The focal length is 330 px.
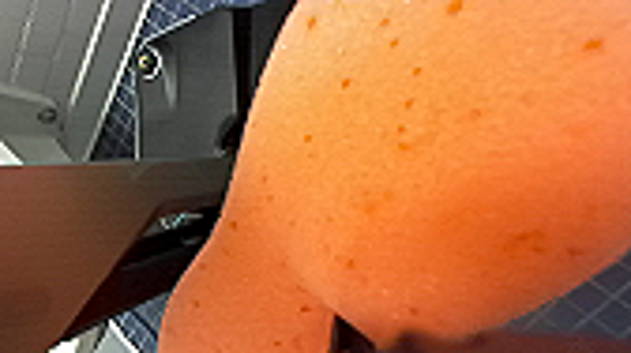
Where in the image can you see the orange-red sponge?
(441, 159)

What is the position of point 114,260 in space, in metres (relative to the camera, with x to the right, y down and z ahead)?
(-0.118, 0.050, 0.201)

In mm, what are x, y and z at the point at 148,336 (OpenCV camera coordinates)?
(-524, 520, 1081)

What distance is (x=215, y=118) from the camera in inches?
22.12

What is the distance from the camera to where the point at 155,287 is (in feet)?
0.775

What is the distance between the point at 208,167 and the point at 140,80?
0.423 meters

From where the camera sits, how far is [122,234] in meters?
0.215

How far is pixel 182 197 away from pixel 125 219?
0.048m

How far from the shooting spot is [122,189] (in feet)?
0.790

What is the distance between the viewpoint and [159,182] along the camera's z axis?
267 mm

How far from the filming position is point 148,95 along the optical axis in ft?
2.078

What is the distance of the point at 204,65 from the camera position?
22.56 inches

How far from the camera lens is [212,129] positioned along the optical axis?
565mm

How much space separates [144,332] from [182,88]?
89.1 cm

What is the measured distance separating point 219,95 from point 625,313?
80.2 cm
